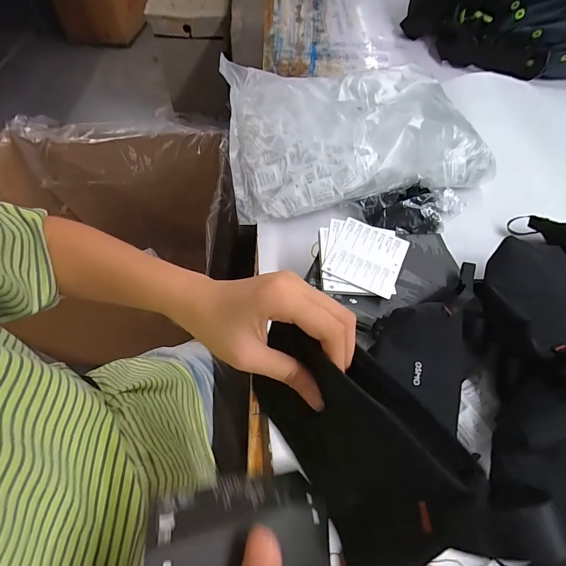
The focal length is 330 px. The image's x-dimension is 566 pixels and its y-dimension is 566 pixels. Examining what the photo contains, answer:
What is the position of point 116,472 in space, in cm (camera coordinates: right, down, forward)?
(-13.5, 15.3, 26.7)

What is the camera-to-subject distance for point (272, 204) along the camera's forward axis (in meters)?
0.538

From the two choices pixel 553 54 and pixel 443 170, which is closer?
pixel 443 170

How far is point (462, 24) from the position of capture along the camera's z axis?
96.2cm

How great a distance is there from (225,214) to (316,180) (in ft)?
1.093

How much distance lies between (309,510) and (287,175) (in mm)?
476

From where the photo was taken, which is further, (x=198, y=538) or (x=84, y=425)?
(x=84, y=425)

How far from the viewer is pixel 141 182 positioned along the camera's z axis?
0.941 meters

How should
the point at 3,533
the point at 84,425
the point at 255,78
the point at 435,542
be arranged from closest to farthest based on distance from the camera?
the point at 435,542 → the point at 3,533 → the point at 84,425 → the point at 255,78

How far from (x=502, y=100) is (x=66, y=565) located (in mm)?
1253

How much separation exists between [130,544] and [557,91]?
133.0cm

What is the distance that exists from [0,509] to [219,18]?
2.323 meters

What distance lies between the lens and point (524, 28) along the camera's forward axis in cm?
85.3

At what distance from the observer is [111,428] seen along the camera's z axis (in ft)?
0.921

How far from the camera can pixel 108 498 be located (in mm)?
258

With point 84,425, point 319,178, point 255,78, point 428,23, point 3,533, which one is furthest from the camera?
point 428,23

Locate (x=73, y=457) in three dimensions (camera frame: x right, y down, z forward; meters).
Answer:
(-0.155, 0.129, 0.244)

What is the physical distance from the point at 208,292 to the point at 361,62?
0.945 meters

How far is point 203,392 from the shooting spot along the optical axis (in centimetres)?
47.7

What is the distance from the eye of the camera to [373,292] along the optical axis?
409 millimetres

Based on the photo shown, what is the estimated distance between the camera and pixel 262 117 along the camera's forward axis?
59.2cm

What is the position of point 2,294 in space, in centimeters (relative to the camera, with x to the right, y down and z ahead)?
(-21.1, 0.9, 24.9)

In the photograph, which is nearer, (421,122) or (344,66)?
(421,122)
